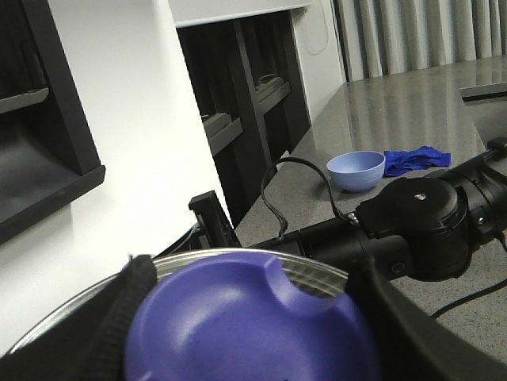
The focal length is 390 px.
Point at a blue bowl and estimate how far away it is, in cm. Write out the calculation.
Location: (356, 171)
Endpoints: (331, 177), (384, 166)
Size in the image = √((384 - 331)² + (177 - 166)²) = 54 px
Actual size ≈ 12.9 cm
Distance = focal length × actual size / size in the image = 390 × 12.9 / 54 = 93.2 cm
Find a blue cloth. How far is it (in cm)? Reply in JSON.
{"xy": [400, 162], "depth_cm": 103.8}
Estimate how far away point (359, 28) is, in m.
2.341
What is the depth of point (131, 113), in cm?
64.2
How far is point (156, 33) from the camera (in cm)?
71.8
